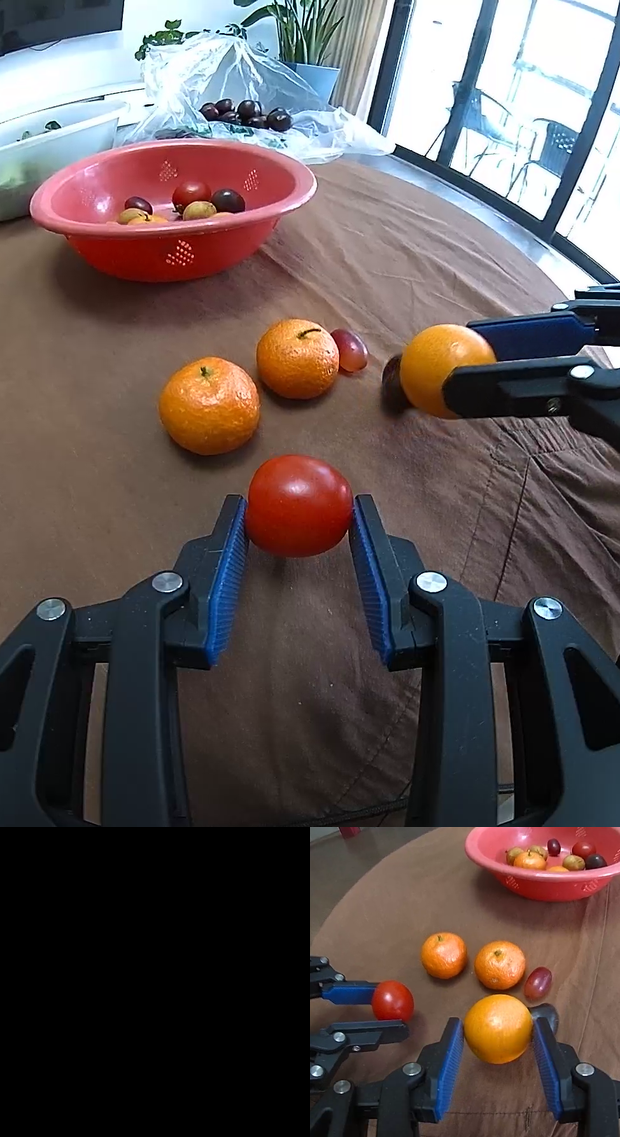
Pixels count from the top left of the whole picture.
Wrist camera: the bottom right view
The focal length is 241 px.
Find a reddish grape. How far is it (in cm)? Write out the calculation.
Pixel: (538, 982)
Edge pixels: (529, 1000), (547, 968)
Size in the image = √((547 - 529)² + (1000 - 968)²) = 37 px
True size ≈ 2.8 cm
Depth = focal length · true size / size in the image = 241 · 2.8 / 37 = 18.2 cm
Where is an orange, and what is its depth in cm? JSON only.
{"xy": [498, 1029], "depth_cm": 11.1}
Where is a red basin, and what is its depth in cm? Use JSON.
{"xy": [551, 875], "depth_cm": 17.8}
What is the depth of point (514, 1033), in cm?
11.2
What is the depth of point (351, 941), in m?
0.263
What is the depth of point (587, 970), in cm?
18.8
